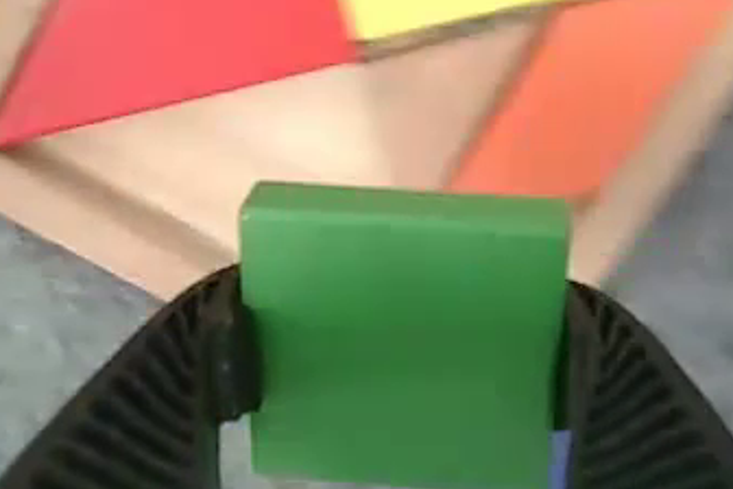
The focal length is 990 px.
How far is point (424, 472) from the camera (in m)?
0.128
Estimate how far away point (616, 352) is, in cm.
11.1
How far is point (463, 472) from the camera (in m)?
0.127
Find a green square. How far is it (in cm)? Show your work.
Position in the image: (404, 304)
Edges: (258, 330), (554, 348)
Apparent size = sqrt((554 - 258)^2 + (348 - 330)^2) = 297 px
Actual size: about 3.6 cm
Distance = focal length * actual size / apparent size = 990 * 3.6 / 297 = 12.0 cm
